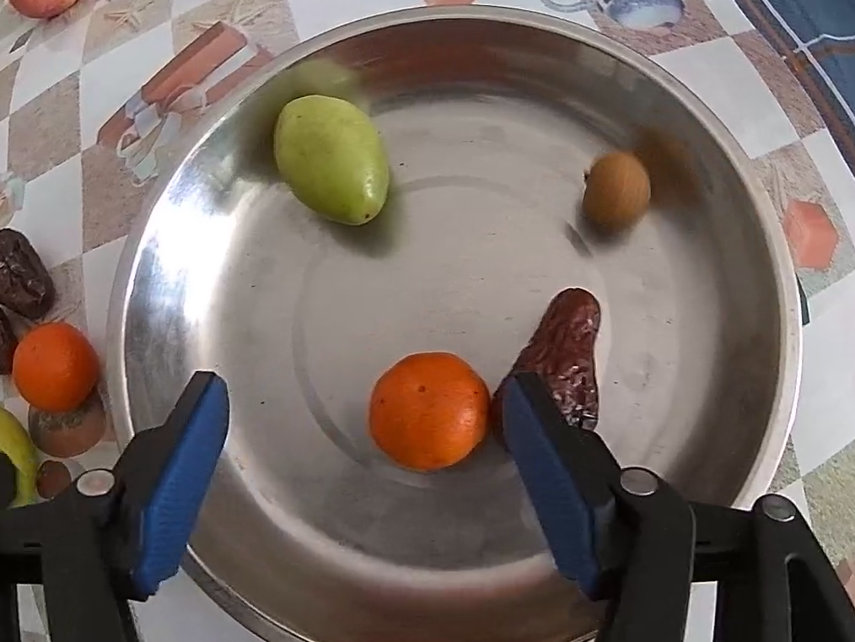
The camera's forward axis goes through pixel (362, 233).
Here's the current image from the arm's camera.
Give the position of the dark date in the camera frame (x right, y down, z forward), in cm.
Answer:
(6.0, 3.2, 14.0)
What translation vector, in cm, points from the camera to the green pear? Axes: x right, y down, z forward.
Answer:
(-1.0, -3.0, 17.4)
